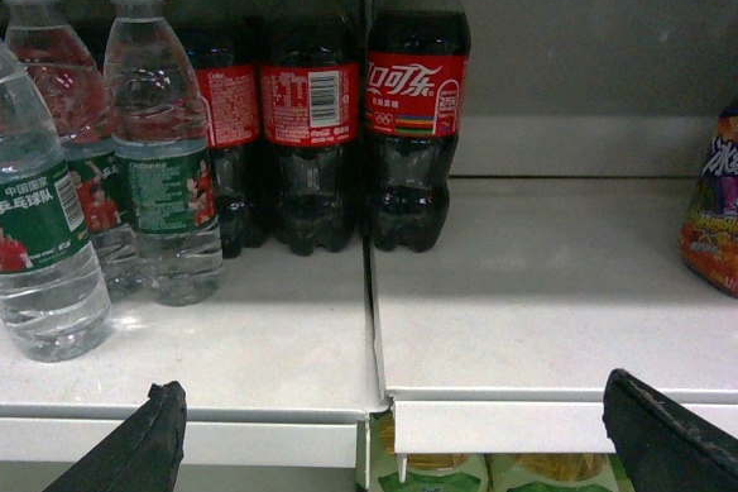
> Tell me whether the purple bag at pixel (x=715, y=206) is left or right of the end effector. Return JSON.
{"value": "right"}
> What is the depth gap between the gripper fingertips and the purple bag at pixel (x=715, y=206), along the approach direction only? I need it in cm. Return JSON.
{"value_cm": 28.3}
